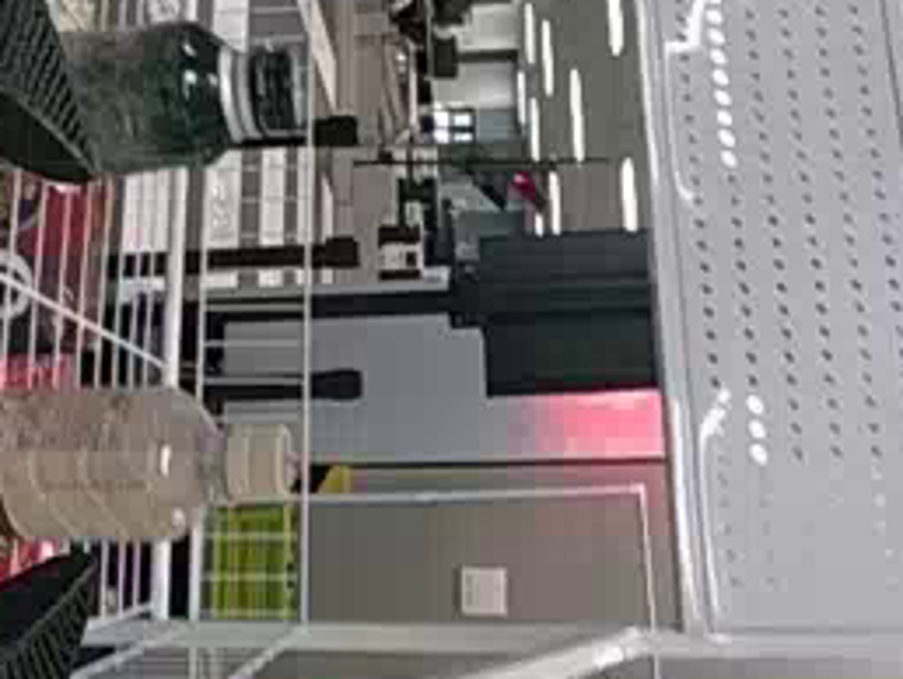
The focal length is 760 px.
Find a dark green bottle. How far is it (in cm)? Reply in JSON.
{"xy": [183, 99], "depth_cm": 32.6}
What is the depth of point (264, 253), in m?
1.786
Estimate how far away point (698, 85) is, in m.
0.546
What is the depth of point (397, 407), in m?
2.234
